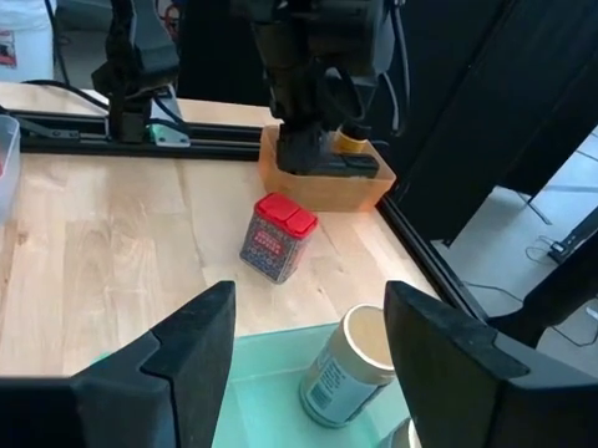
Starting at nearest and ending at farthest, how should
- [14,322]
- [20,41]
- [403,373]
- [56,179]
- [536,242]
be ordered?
[403,373] < [14,322] < [56,179] < [20,41] < [536,242]

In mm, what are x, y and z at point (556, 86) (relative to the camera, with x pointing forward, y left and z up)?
(1526, -932, 501)

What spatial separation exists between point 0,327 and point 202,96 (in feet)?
4.17

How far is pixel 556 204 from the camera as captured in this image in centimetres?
294.1

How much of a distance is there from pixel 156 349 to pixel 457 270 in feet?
6.94

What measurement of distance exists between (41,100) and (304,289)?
48.6 centimetres

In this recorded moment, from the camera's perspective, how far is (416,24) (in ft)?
4.00

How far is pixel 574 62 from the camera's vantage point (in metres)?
1.49

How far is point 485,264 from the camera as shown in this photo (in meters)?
2.12

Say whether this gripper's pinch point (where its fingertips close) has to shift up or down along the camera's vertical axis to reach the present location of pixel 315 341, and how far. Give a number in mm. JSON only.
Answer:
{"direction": "down", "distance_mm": 88}

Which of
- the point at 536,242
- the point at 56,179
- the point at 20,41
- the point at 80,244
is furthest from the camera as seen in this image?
the point at 536,242

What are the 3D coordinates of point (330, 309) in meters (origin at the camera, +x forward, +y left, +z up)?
(0.466, -0.035, -0.098)

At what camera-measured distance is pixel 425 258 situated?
22.35 inches

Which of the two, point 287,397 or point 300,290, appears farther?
point 300,290

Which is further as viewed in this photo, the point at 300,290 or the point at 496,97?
the point at 496,97

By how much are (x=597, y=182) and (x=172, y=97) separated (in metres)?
3.91

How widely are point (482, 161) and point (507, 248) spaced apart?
829 millimetres

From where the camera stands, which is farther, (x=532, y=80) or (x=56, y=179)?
(x=532, y=80)

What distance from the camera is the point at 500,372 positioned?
0.206 ft

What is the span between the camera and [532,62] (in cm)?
141.3

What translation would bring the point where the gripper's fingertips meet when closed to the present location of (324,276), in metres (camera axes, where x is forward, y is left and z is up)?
(0.391, -0.027, -0.046)

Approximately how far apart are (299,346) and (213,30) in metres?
1.24

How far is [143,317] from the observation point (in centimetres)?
38.2

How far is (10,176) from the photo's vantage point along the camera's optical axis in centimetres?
40.2

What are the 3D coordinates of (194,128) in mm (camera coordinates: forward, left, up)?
(622, 163, 149)

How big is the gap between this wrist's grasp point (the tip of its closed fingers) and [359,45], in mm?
289

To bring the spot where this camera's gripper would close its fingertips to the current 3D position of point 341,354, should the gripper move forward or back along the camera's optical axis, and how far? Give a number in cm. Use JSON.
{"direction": "forward", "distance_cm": 19.8}
